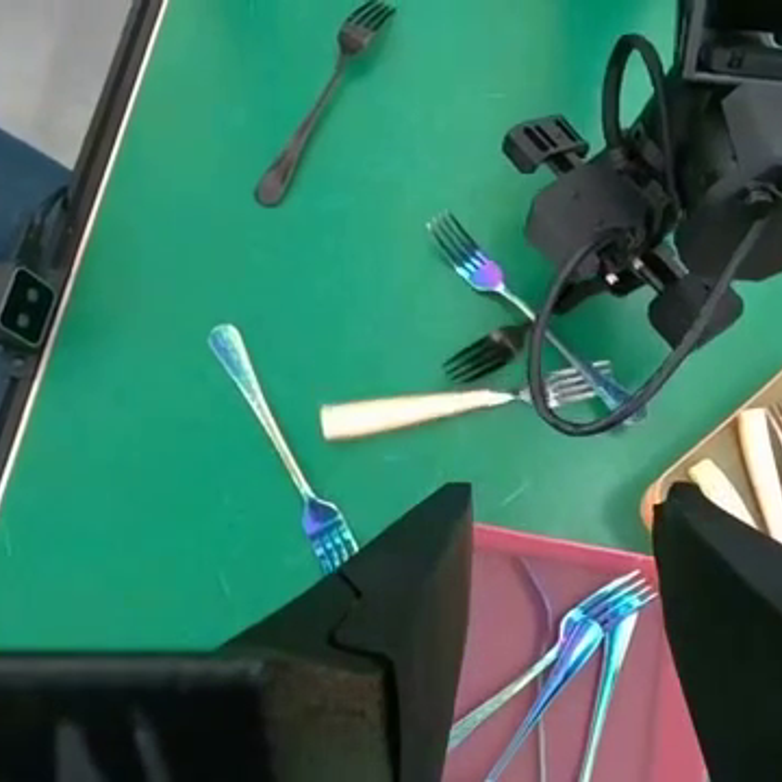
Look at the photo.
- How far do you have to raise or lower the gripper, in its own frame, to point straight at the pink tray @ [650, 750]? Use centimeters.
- 31.3 cm down
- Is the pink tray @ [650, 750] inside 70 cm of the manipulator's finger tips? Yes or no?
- yes
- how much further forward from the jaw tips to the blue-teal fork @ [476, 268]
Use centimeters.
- approx. 42.4 cm
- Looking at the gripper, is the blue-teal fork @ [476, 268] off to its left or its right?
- left
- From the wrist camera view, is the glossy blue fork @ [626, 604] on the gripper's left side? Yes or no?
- no
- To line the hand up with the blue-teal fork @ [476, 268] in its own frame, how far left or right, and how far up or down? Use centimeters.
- 2.7 cm left, 4.0 cm down
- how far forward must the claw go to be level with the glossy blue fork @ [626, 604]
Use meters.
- approx. 0.289 m
